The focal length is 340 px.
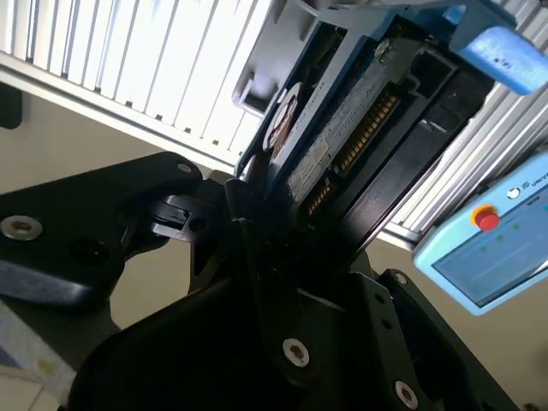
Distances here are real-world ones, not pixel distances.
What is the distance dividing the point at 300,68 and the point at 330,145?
0.079 m

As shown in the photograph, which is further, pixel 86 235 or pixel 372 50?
pixel 372 50

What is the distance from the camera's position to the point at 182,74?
1.376 feet

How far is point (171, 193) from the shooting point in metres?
0.104

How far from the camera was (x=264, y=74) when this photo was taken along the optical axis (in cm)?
41.1

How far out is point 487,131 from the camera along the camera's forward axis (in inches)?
17.96

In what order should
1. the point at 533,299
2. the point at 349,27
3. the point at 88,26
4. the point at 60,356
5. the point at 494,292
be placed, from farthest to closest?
the point at 533,299 > the point at 494,292 > the point at 88,26 > the point at 349,27 > the point at 60,356

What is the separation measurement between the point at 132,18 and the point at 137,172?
14.74 inches

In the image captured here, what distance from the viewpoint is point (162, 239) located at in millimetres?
106

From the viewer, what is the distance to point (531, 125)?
0.452m

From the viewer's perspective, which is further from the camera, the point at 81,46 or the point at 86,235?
the point at 81,46

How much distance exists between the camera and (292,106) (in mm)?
156

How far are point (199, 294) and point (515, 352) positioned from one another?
2.730 m

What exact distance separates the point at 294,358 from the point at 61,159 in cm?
154.2

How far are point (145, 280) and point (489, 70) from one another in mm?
1376

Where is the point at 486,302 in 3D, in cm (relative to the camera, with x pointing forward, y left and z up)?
(58.5, -37.4, -17.2)

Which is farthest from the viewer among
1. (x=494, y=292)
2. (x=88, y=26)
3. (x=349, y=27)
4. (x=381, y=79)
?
(x=494, y=292)

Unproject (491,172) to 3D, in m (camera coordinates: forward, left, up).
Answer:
(0.490, -0.320, 0.046)

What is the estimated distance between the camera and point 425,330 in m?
0.102

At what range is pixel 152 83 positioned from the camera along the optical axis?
0.426 metres

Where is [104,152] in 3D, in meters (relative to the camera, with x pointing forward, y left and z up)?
(1.314, 0.656, 0.198)

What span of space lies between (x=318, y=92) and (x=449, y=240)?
0.464 metres

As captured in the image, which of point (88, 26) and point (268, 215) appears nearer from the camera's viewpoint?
point (268, 215)
